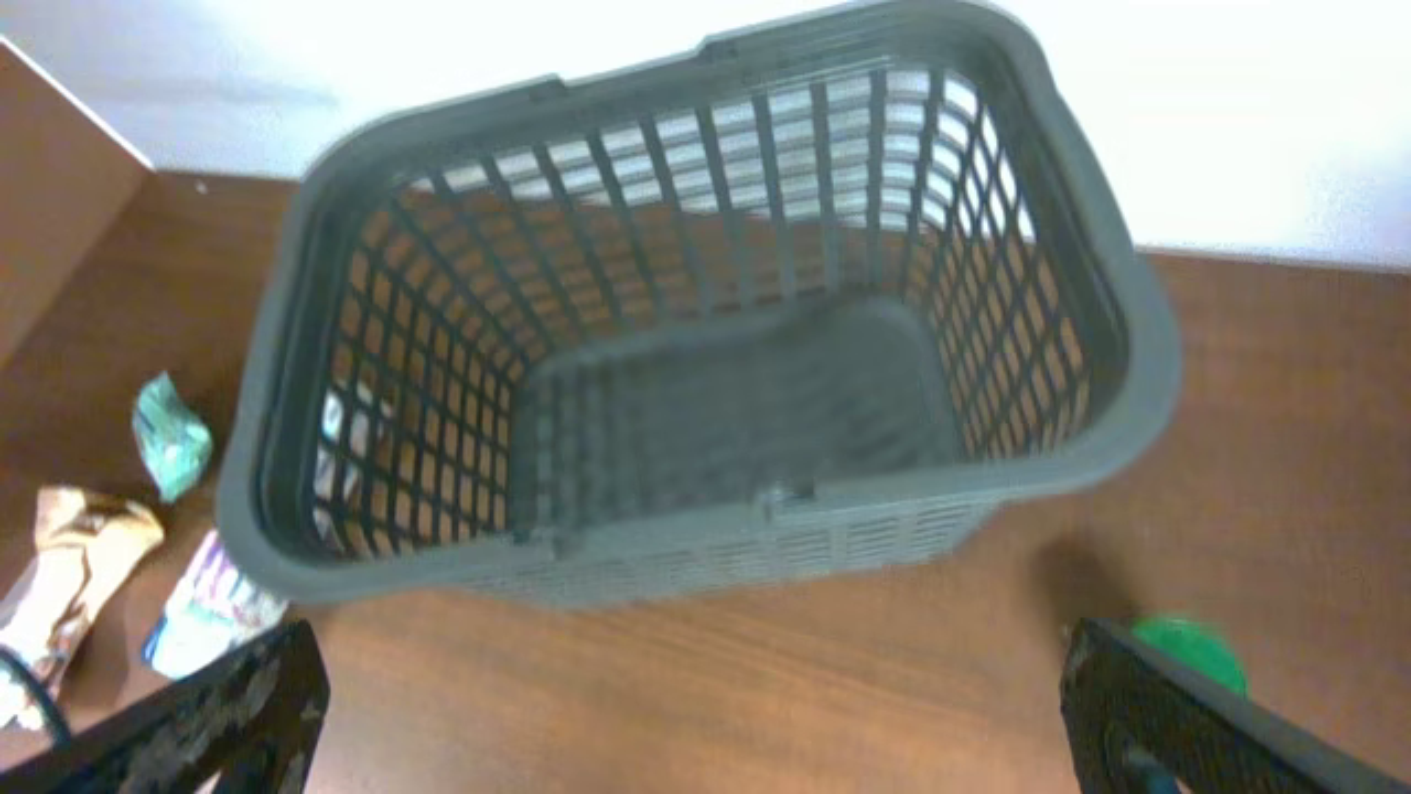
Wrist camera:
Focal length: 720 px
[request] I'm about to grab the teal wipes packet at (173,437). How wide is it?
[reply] 65 millimetres
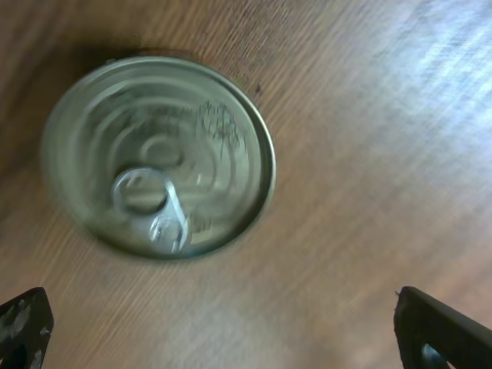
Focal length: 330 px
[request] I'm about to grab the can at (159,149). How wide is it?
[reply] 74 millimetres
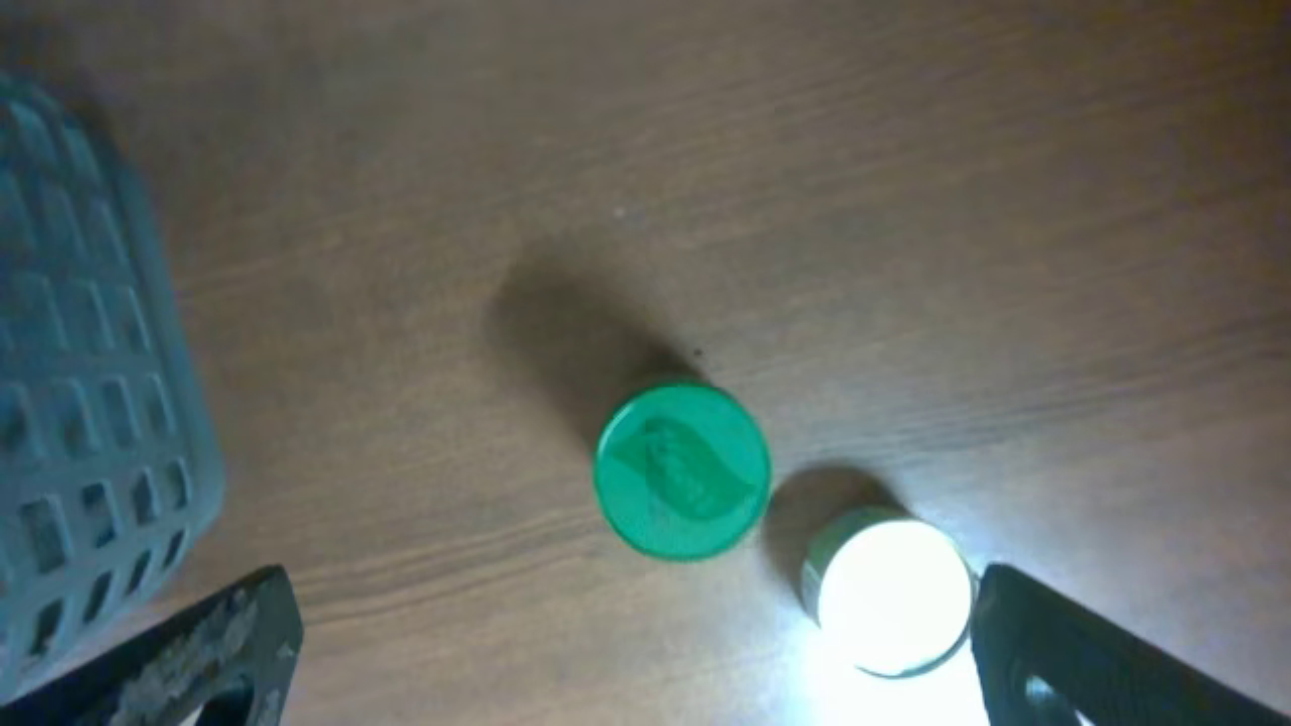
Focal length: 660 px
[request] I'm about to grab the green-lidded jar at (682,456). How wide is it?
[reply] 64 millimetres
